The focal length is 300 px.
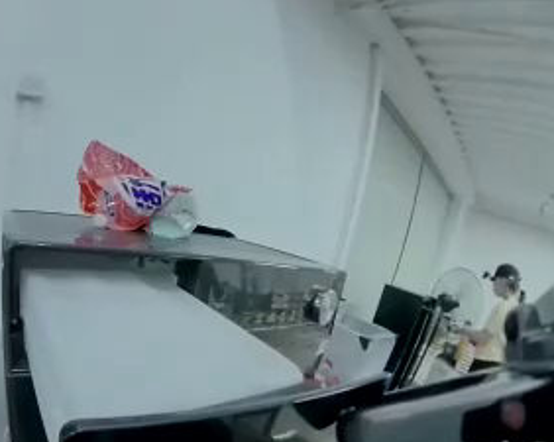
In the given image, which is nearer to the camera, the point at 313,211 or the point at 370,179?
the point at 313,211

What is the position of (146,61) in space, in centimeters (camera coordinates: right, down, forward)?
(-41.3, -60.2, 100.3)

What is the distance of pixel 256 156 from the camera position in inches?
57.16

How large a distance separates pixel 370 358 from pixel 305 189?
98.9cm

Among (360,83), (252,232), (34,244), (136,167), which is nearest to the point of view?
(34,244)

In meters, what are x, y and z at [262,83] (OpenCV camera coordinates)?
(-0.037, -0.638, 1.440)

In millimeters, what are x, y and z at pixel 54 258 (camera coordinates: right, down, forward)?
(-201, 24, 220)

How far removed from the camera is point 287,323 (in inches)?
18.74

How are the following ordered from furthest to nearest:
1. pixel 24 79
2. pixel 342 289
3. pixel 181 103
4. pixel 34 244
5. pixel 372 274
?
pixel 372 274 > pixel 181 103 > pixel 24 79 > pixel 342 289 > pixel 34 244

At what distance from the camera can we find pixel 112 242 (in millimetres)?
276

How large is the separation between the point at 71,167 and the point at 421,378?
4066 millimetres

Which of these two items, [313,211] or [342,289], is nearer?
[342,289]

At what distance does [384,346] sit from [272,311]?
157.3cm

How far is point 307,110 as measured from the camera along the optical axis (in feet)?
5.618

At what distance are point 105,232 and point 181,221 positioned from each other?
156 mm

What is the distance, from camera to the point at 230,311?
367 mm

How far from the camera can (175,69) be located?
43.22 inches

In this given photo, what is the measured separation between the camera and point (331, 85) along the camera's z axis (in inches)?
73.75

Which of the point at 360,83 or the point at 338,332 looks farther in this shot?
the point at 360,83

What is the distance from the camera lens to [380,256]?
312.0 centimetres

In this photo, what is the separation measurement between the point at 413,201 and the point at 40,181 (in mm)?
3694

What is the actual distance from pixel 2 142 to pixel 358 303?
116.50 inches

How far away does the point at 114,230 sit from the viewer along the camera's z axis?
16.29 inches
